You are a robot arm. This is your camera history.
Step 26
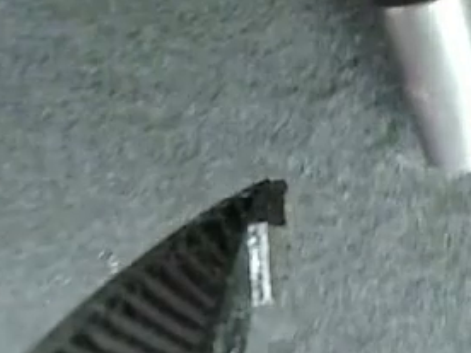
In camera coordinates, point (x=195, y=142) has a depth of 0.19 m.
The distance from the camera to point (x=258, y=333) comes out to 0.22 m.
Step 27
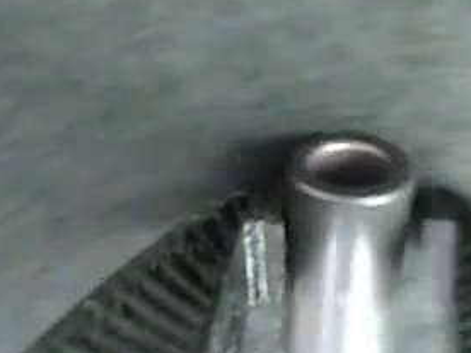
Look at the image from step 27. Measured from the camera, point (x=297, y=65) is 0.12 m away.
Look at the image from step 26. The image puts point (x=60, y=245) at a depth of 0.20 m.
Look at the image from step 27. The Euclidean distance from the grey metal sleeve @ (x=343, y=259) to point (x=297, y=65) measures 0.03 m.
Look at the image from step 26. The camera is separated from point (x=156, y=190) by 0.19 m.
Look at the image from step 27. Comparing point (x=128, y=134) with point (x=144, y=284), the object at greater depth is point (x=128, y=134).
